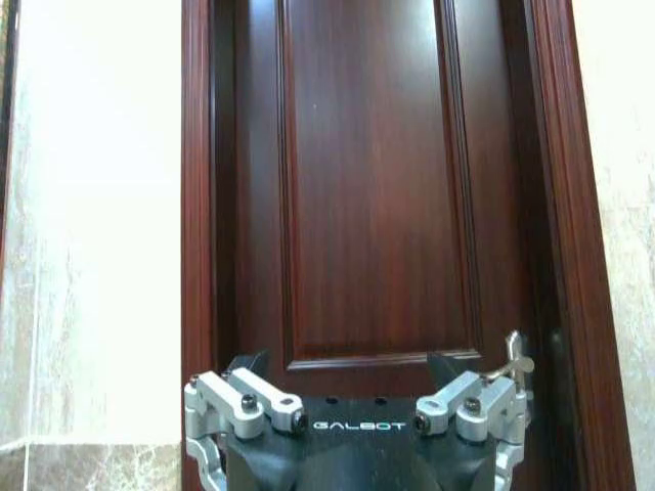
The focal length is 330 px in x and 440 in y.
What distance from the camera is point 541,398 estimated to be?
0.689 m

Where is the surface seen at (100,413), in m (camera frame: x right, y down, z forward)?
(-0.532, 0.280, 0.762)

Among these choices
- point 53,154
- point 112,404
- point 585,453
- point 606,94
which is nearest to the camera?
point 585,453

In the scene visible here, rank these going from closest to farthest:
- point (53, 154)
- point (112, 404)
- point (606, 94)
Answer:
point (606, 94), point (112, 404), point (53, 154)

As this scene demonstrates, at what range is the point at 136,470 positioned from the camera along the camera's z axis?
2.340 feet

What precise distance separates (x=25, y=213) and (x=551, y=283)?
4.058 ft

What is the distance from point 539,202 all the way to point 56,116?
46.45 inches

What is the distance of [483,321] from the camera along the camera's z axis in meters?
0.731

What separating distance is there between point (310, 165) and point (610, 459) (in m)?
0.727

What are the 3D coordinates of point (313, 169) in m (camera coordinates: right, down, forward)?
(-0.045, -0.153, 0.826)

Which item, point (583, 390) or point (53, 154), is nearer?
point (583, 390)

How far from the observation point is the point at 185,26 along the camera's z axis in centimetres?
82.4

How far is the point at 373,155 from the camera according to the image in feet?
2.641

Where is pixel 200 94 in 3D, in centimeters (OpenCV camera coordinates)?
(-31.9, -28.4, 80.2)

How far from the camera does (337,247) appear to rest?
2.631ft

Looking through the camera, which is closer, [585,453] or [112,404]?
[585,453]

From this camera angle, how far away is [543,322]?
2.257 ft

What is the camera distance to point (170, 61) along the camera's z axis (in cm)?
83.8

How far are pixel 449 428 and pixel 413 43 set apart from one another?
812 mm

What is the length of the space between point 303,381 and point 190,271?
32.2 cm

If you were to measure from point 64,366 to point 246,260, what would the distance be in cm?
46.4

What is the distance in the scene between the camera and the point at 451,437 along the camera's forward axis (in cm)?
12.7

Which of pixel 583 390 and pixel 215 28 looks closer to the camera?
pixel 583 390
